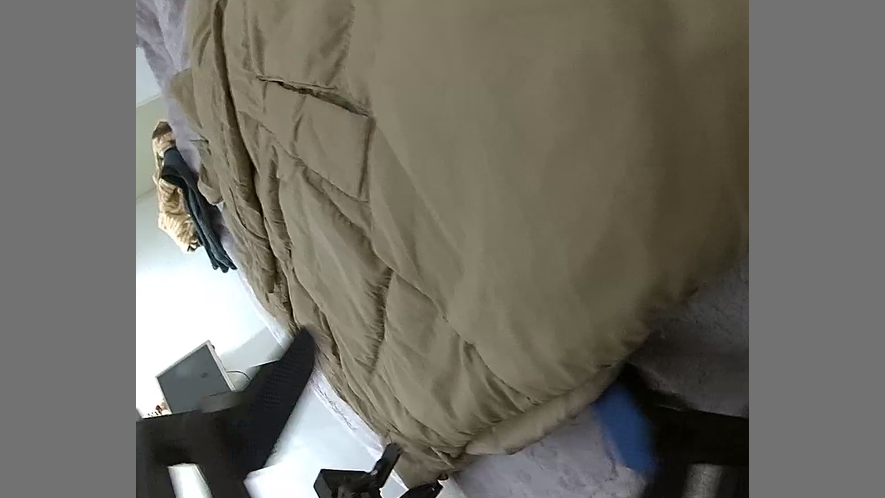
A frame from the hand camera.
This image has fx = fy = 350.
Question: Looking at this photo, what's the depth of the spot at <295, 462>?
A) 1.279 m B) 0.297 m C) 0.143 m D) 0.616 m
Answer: A

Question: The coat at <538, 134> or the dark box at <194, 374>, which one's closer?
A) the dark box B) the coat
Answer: B

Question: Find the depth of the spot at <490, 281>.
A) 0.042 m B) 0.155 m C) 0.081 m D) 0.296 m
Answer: C

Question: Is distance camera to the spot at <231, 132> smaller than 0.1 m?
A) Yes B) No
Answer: B

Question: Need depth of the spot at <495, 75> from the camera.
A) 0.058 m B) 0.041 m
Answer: A

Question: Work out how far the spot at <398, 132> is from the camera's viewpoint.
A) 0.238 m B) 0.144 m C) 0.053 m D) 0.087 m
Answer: D

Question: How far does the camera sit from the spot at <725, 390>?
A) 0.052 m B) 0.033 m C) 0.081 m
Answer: C

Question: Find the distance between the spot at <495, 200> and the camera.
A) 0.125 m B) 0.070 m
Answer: B

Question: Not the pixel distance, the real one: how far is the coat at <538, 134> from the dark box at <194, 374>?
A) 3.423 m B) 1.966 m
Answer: B

